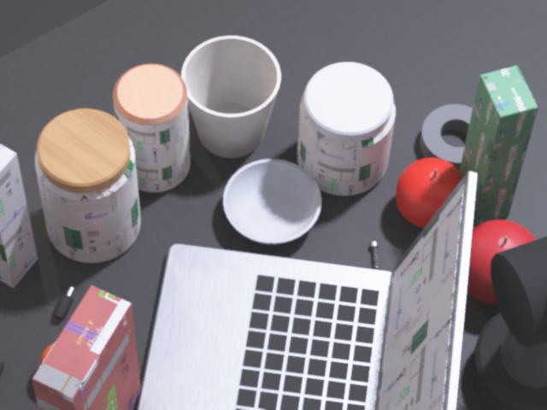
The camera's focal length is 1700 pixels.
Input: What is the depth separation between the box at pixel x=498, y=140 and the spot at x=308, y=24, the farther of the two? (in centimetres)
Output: 24
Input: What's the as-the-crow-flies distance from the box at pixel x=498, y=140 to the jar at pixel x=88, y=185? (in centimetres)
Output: 35
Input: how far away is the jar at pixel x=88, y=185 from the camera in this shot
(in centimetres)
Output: 144
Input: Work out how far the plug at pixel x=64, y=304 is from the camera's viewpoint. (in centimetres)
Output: 152
